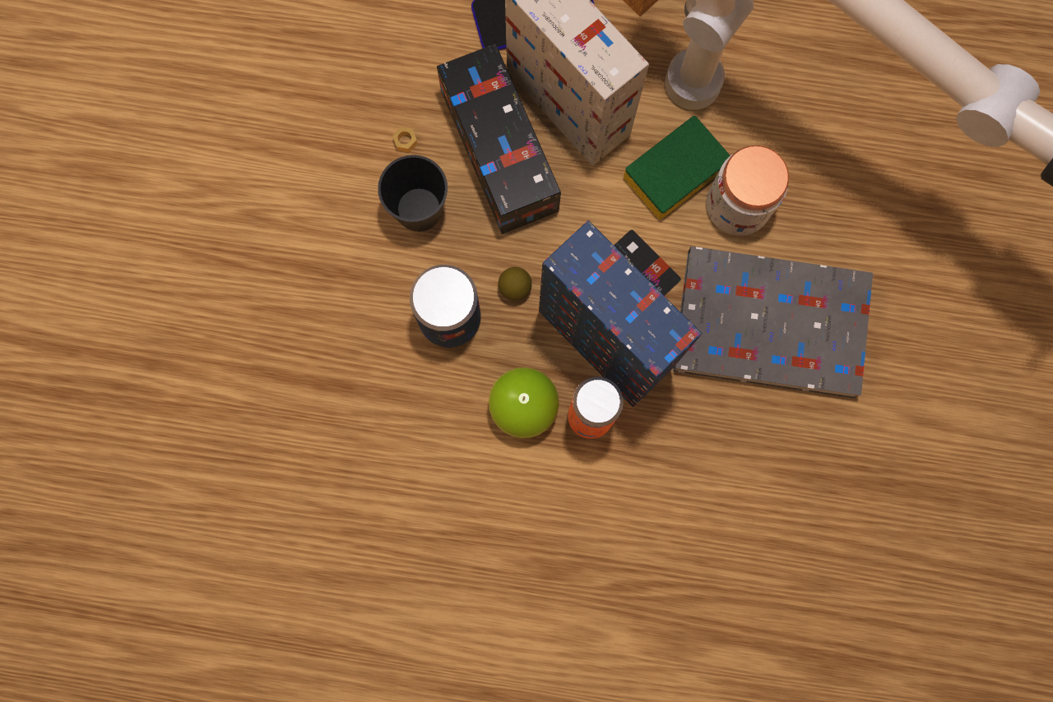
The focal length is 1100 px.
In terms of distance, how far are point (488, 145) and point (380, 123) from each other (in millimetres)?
163

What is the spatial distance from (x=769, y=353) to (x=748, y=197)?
18.5cm

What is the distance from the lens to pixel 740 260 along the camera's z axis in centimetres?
129.4

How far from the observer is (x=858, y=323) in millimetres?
1282

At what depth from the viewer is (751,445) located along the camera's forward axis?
4.200 ft

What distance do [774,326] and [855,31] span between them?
39.9 cm

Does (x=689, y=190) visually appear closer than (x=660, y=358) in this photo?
No

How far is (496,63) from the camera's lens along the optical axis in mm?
1283

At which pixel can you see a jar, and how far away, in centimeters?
(748, 190), 122.2 centimeters

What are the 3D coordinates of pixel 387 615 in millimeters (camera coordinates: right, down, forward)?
(-156, 298, 1244)

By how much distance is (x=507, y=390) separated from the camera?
48.01 inches

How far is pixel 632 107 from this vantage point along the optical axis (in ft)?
4.076

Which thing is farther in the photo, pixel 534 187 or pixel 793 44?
pixel 793 44

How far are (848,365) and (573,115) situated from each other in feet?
1.403

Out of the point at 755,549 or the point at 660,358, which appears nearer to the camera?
the point at 660,358

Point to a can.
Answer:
[595,407]

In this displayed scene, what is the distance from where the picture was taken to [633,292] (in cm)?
107.8

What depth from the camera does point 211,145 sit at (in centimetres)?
134.1

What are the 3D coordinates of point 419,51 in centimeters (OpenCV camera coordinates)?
(-13.3, -37.1, 136.4)
